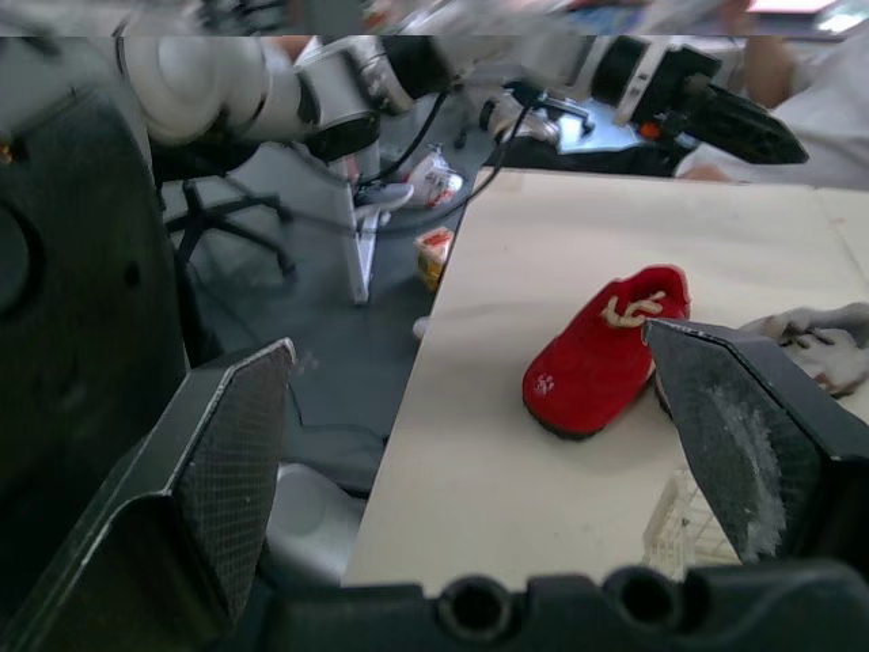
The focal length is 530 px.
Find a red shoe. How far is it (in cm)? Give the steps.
Pixel: (587, 376)
Endpoints: (542, 423), (684, 275)
Span in the image = √((684 - 542)² + (423 - 275)²) = 205 px
Actual span ≈ 15.0 cm
Depth = focal length × actual span / span in the image = 530 × 15.0 / 205 = 38.8 cm
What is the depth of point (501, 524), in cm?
34.2
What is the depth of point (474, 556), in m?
0.327
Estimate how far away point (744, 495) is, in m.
0.073
